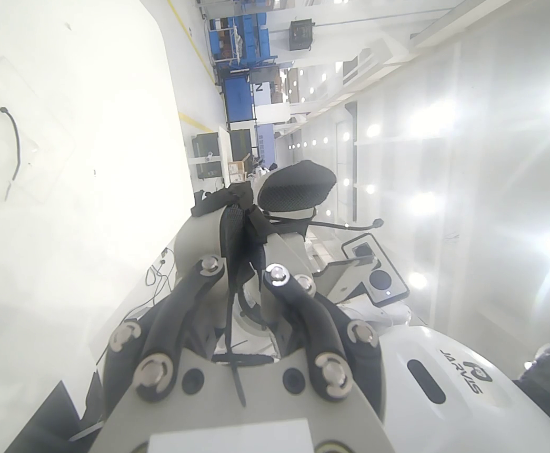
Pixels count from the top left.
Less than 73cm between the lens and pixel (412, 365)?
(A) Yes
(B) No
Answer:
(A) Yes
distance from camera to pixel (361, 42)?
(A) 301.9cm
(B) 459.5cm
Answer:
(B) 459.5cm
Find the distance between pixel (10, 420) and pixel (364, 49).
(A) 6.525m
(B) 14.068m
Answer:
(A) 6.525m
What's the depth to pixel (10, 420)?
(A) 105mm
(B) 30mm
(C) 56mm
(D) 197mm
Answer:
(D) 197mm
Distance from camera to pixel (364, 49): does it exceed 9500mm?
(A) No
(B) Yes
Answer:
(A) No
